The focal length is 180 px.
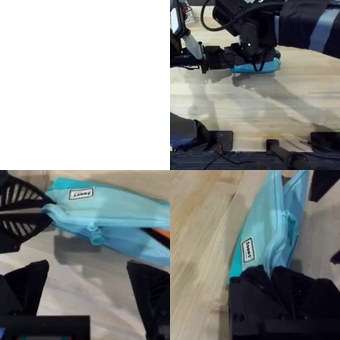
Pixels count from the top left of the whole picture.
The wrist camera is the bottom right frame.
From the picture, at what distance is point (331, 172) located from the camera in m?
0.22

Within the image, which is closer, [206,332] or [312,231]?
[206,332]

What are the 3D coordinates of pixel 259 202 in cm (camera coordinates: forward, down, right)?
(23.7, -6.7, 0.5)

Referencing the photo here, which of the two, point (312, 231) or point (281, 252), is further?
point (312, 231)

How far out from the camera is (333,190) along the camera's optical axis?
415 millimetres

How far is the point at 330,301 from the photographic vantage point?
12.4cm

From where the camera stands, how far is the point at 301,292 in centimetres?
13.4

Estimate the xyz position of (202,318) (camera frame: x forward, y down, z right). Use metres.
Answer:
(0.231, 0.083, -0.068)

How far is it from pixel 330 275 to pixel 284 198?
0.15m

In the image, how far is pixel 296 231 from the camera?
0.777 ft

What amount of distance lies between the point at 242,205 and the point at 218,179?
0.09 meters

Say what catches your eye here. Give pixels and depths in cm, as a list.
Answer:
- small white label (247, 250): 22.4 cm

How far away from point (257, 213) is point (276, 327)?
0.540ft

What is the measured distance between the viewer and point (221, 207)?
33.6 cm

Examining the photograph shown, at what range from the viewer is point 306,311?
0.375ft

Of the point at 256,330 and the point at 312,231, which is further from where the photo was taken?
the point at 312,231

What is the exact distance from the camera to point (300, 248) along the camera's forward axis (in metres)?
0.32

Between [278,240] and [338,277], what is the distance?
0.497 ft
